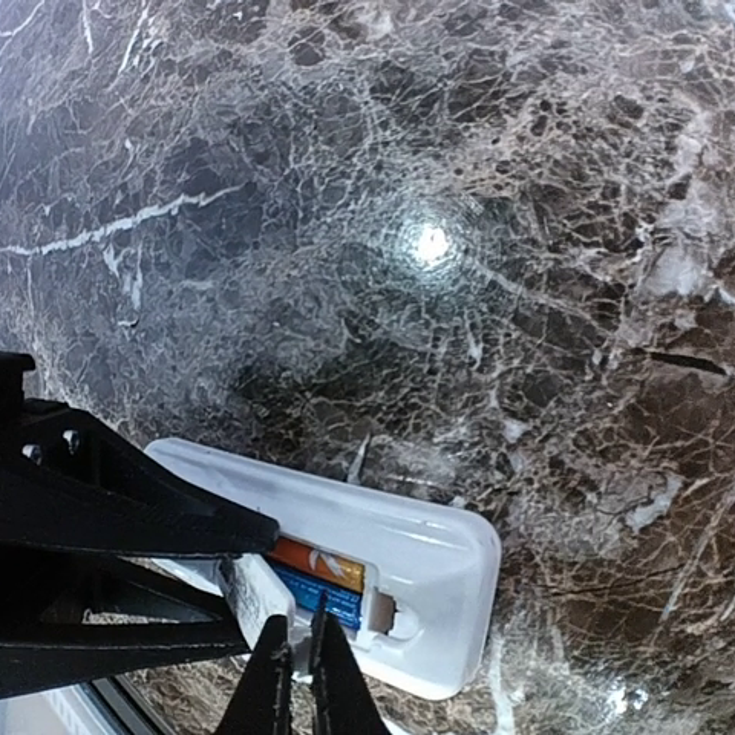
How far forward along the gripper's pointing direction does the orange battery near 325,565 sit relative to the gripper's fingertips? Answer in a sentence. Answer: Along where the gripper points, the separation between its tips and the orange battery near 325,565 is 29 mm.
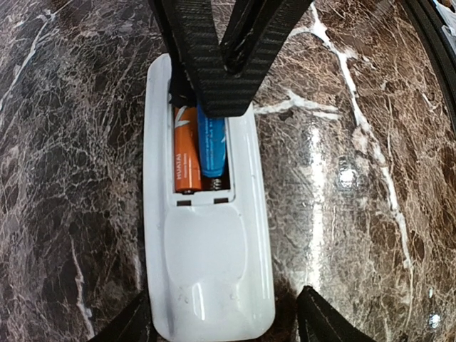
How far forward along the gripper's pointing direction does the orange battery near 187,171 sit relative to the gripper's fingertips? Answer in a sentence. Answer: Along where the gripper points, the separation between its tips and the orange battery near 187,171 is 22 mm.
